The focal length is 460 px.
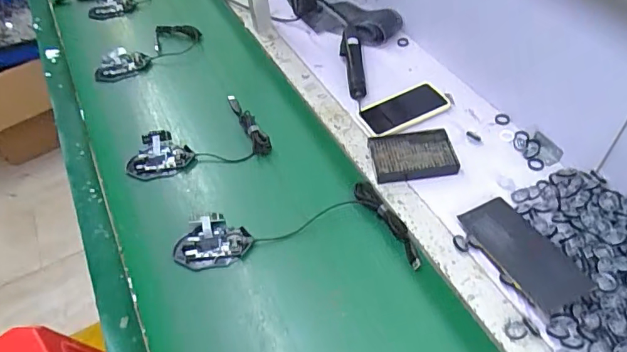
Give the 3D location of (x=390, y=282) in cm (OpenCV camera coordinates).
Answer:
(10.8, 14.9, 64.7)

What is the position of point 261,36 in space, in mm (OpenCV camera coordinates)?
(-115, -308, 1015)

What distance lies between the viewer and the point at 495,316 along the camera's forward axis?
0.607 m

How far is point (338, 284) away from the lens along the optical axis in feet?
2.162

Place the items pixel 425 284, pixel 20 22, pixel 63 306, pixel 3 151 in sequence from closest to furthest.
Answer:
pixel 425 284 < pixel 63 306 < pixel 20 22 < pixel 3 151

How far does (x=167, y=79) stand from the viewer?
0.981 metres

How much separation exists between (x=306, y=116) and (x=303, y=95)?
0.058m

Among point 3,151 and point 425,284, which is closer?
point 425,284

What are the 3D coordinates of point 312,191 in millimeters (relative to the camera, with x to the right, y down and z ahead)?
(-2, 25, 744)

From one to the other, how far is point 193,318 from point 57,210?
1.241 m

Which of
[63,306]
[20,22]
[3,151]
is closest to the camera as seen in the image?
[63,306]

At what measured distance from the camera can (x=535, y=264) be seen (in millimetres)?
616

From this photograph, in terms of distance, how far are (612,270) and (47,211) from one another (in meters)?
1.678

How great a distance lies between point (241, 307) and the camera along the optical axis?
25.01 inches

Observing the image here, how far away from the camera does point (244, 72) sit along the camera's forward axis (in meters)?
0.962

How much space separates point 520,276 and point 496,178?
175 millimetres

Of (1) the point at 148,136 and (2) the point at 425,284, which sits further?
(1) the point at 148,136

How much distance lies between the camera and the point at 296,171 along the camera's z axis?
784 millimetres

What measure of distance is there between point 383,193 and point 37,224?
1.375m

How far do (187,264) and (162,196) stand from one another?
0.467 feet

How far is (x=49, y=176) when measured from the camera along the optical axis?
170.9cm

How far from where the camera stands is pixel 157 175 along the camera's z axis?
2.610 feet

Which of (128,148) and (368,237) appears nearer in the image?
(368,237)
